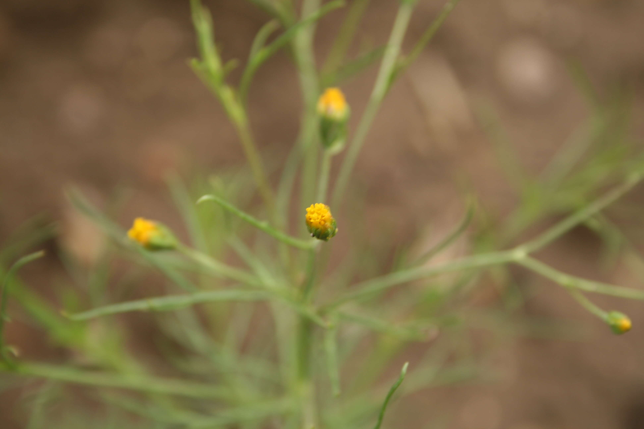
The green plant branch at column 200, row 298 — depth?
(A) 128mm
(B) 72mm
A

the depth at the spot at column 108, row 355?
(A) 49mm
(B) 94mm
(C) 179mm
C

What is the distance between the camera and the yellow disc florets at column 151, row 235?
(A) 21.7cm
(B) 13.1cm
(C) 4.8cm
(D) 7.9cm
B

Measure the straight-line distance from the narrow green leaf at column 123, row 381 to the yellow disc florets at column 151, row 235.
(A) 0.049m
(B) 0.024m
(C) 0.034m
A

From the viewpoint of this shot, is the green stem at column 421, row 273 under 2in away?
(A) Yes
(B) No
B

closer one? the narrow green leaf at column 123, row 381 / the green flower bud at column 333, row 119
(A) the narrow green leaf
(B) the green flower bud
B

